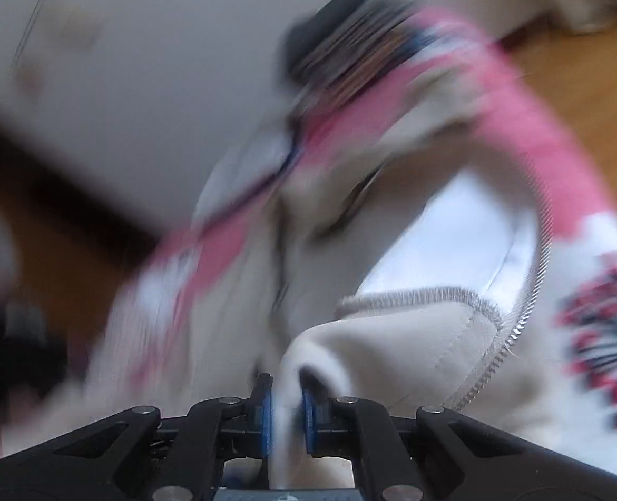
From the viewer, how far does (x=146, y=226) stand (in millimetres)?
2244

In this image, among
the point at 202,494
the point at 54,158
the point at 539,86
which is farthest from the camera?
the point at 54,158

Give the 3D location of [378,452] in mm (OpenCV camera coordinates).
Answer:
(14, 40, 71)

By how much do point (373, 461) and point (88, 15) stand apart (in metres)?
2.000

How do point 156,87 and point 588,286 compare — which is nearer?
point 588,286

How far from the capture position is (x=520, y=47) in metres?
1.258

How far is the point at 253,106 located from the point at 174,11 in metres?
0.567

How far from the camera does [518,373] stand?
0.186m

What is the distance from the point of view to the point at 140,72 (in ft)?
5.189

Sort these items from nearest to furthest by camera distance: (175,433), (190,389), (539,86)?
(175,433)
(190,389)
(539,86)

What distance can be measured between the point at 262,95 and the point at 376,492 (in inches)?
68.80

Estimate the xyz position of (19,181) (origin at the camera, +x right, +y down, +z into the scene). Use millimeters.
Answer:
(-2082, -561, 2300)

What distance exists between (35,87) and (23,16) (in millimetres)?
423

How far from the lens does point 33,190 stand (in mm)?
2375

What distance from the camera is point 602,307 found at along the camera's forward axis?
0.176 metres

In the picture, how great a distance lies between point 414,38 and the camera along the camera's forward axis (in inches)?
23.82

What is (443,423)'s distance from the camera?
80mm

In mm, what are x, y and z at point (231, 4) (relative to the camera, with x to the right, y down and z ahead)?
(-293, -1008, 1368)

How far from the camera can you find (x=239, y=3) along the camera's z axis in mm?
1360

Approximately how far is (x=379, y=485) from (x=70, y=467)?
0.055 metres

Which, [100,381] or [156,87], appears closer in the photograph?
[100,381]

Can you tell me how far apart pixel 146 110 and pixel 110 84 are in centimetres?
23.3

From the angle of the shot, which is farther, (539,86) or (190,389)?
(539,86)
